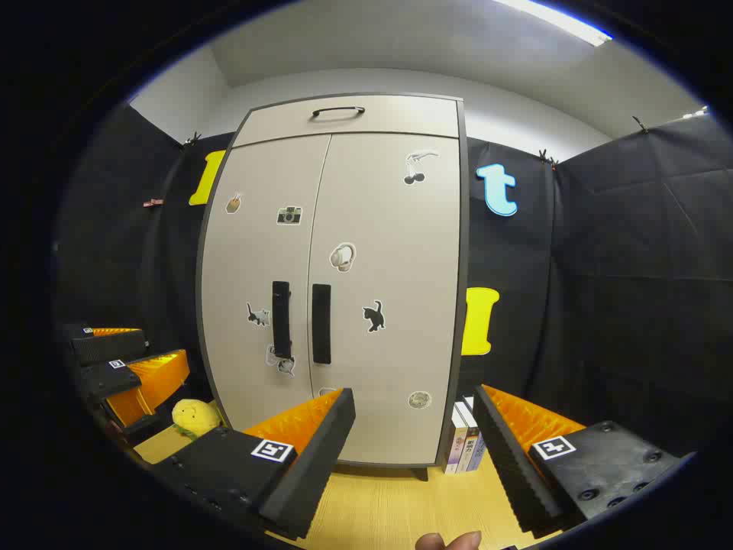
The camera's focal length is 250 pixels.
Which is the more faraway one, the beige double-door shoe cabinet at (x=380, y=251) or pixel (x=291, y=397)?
pixel (x=291, y=397)
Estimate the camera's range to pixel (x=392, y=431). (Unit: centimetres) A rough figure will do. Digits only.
42
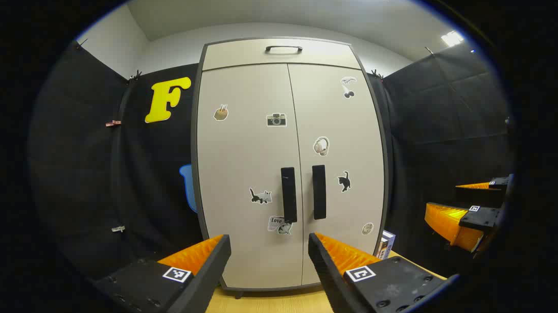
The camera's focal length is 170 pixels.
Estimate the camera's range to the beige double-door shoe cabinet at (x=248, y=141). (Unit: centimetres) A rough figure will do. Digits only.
39
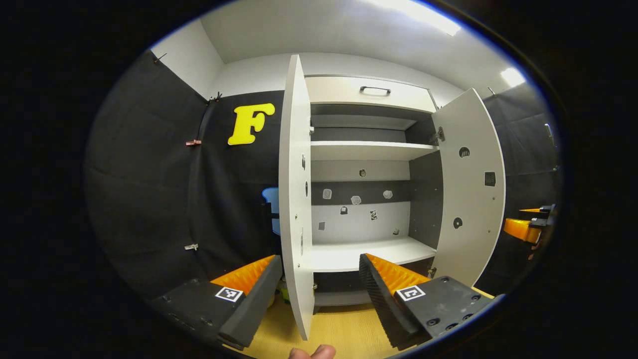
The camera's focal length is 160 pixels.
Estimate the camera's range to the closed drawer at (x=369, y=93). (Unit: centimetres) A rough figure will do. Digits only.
37
